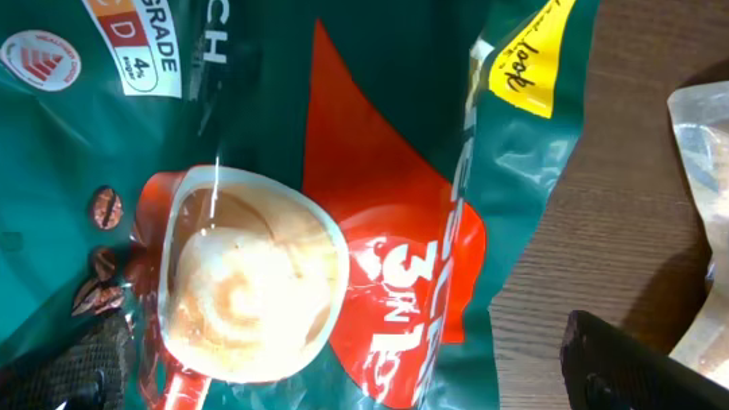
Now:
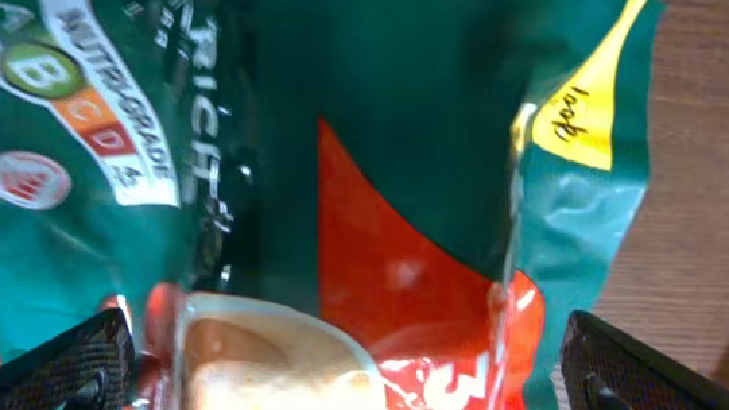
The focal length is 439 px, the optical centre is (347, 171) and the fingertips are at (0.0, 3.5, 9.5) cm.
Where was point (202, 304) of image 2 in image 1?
[201, 175]
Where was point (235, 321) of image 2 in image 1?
[229, 191]
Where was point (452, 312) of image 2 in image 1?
[410, 199]
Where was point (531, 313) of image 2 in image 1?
[475, 245]
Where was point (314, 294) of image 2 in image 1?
[299, 177]
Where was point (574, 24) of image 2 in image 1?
out of view
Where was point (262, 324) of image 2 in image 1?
[252, 195]
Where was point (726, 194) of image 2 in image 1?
[646, 164]
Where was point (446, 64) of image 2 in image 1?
out of view
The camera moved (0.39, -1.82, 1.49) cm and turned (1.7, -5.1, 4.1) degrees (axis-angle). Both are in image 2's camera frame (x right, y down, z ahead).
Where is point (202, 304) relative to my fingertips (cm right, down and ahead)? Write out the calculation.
Same point in image 1: (201, 175)
Lens distortion: small
Corrected for the turn = (201, 175) rotated by (-1.7, 5.1, -4.1) degrees = (244, 197)
Parallax in y = 197 - 304 = -107 px
Pixels from centre = 197 - 171 = 26 px
Depth = (focal length * move down - pixels from centre * move ahead) / parallax = (439 * (-1.82) - 26 * 1.49) / (-107) = (-798.98 - 38.74) / (-107) = -837.72 / (-107) = 7.8 cm
Right of the camera = (x - centre x) * depth / focal length = (202 - 347) * 7.8 / 439 = -2.6 cm
Down from the camera = (y - centre y) * depth / focal length = (304 - 171) * 7.8 / 439 = 2.4 cm
Offset = (right, down, depth) - fingertips = (-2.6, 2.4, 7.8) - (0.0, 3.5, 9.5) = (-2.6, -1.1, -1.7) cm
Between the fingers? maybe
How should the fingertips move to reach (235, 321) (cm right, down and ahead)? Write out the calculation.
Same point in image 1: (229, 191)
Lens distortion: small
Corrected for the turn = (229, 191) rotated by (-1.7, 5.1, -4.1) degrees = (272, 210)
Parallax in y = 210 - 321 = -111 px
Pixels from centre = 210 - 171 = 39 px
Depth = (focal length * move down - pixels from centre * move ahead) / parallax = (439 * (-1.82) - 39 * 1.49) / (-111) = (-798.98 - 58.11) / (-111) = -857.09 / (-111) = 7.7 cm
Right of the camera = (x - centre x) * depth / focal length = (235 - 347) * 7.7 / 439 = -2.0 cm
Down from the camera = (y - centre y) * depth / focal length = (321 - 171) * 7.7 / 439 = 2.6 cm
Offset = (right, down, depth) - fingertips = (-2.0, 2.6, 7.7) - (0.0, 3.5, 9.5) = (-2.0, -0.9, -1.8) cm
Between the fingers? maybe
